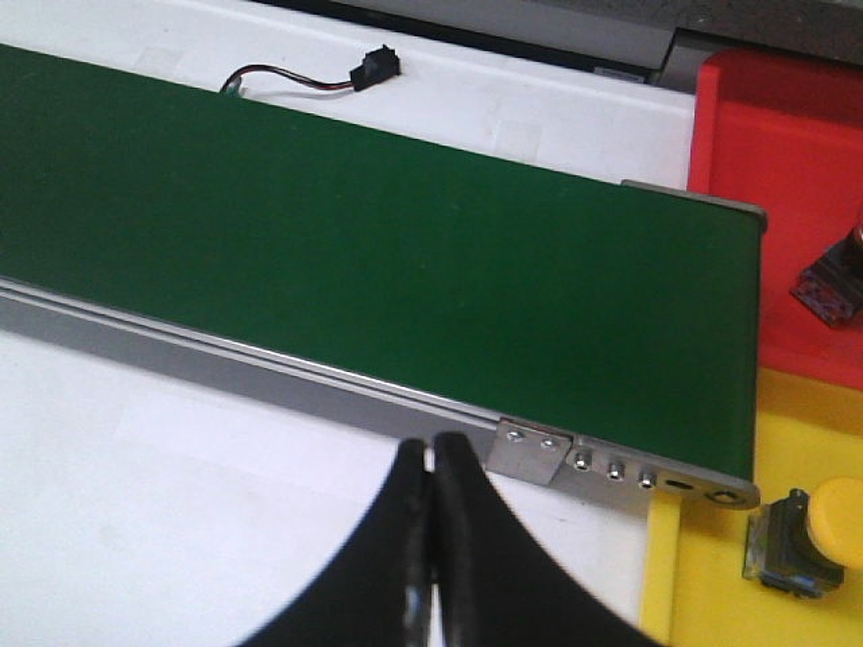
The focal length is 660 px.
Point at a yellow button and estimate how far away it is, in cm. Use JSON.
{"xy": [834, 519], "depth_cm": 26.9}
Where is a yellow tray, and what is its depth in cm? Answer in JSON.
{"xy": [699, 603], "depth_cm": 32.1}
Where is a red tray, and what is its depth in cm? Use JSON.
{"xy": [777, 140], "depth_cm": 47.9}
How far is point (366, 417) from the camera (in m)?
0.37
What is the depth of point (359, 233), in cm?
34.6
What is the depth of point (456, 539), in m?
0.08
